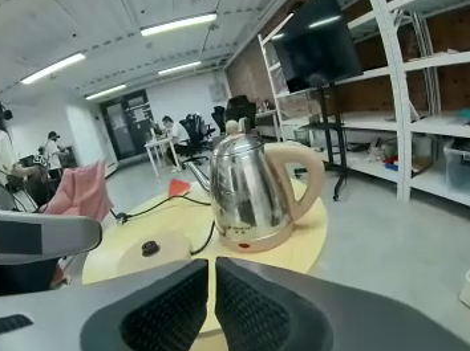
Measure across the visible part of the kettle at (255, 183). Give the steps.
Actual span ≈ 19.4 cm
Endpoints: (218, 145), (294, 223)
Apparent span = √((294 − 218)² + (223 − 145)²) = 109 px
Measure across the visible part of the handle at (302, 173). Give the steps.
Actual span ≈ 7.6 cm
Endpoints: (280, 182), (323, 165)
Apparent span = √((323 − 280)² + (182 − 165)²) = 46 px
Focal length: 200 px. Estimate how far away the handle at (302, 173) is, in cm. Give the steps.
Depth = focal length × actual span ÷ apparent span = 200 × 7.6 ÷ 46 = 33.0 cm
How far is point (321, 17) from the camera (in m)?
1.227
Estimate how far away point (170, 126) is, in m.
4.181
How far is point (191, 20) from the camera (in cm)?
271.4
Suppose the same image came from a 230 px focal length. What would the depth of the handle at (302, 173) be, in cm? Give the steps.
Depth = focal length × actual span ÷ apparent span = 230 × 7.6 ÷ 46 = 38.0 cm
